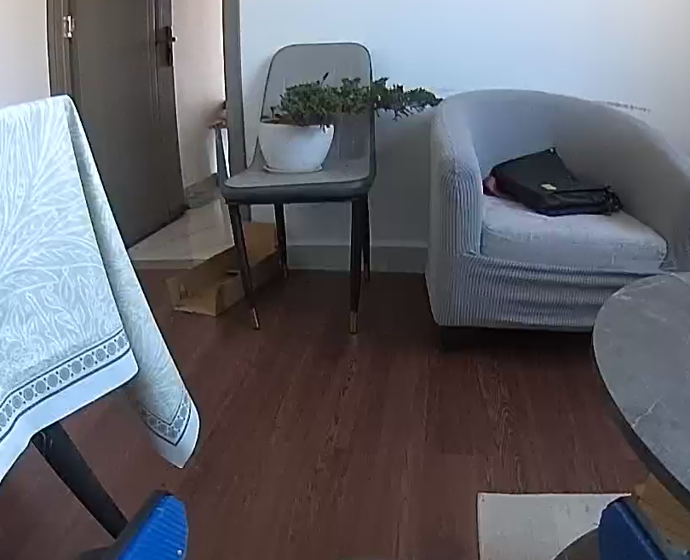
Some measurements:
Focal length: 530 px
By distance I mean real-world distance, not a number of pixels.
Compute the norm of the vector from point <612, 434> to point <198, 216>.
2.42 m.
So how far away from us is point <612, 434> in this picture?
1.01 m.
What is the depth value of point <365, 113>?
1.61 m.
What's the camera's distance to point <198, 216>?
2.85 m.
What is the distance between the camera and point <138, 228>?
2.53 m.
Which of point <602, 112> or point <187, 217> is the shorter distance from the camera?
Point <602, 112>.
Could you estimate how far point <514, 57> is from the camera?
1.57 m.
